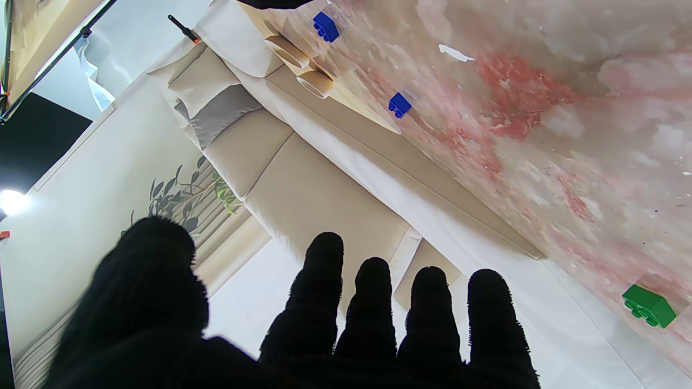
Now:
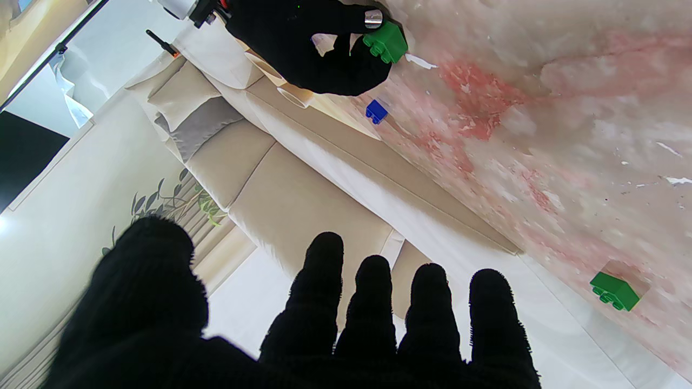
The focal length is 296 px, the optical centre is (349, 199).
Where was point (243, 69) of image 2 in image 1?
[262, 57]
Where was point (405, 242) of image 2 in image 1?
[422, 240]
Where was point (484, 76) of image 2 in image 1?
[529, 72]
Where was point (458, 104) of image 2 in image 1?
[494, 100]
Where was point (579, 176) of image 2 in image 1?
[627, 185]
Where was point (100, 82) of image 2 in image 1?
[122, 67]
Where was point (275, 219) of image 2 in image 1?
[291, 210]
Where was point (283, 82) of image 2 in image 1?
[303, 71]
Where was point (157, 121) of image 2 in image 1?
[176, 107]
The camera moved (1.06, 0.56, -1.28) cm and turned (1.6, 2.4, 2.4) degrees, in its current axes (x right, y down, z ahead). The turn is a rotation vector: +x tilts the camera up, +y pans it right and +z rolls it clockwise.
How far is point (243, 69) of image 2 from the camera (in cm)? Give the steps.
Match in image 1: (262, 57)
Lens distortion: small
With the camera's turn undone = (262, 57) rotated by (-1.6, -2.4, -2.4) degrees = (244, 69)
Disparity in x = 244 - 243 = 1 px, too small to triangulate
Depth by eye ≈ 86.0 cm
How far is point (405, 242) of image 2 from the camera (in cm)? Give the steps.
Match in image 1: (422, 240)
Lens distortion: small
With the camera's turn undone = (422, 240) rotated by (-1.6, -2.4, -2.4) degrees = (411, 245)
Disparity in x = 411 - 405 = 6 px, too small to triangulate
Depth by eye ≈ 57.9 cm
